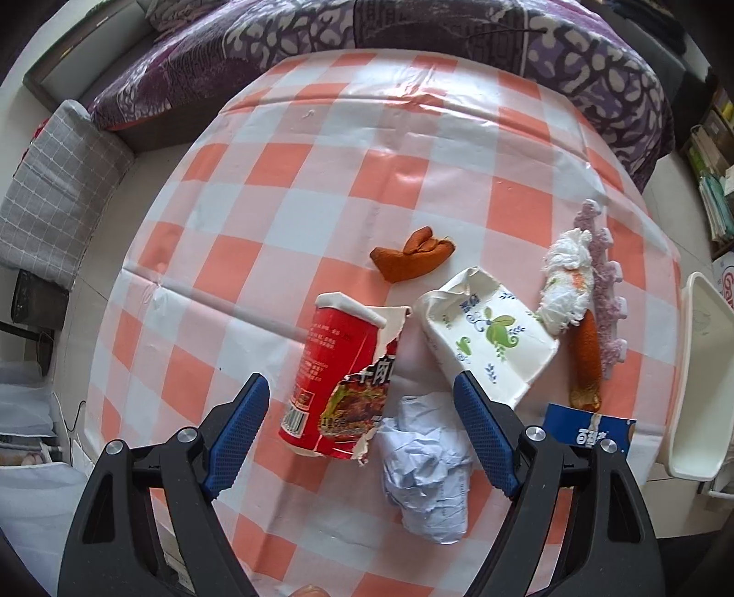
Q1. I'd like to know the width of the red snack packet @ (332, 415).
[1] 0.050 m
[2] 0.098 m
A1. 1

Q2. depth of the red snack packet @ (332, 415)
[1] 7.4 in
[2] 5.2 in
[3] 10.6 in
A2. 2

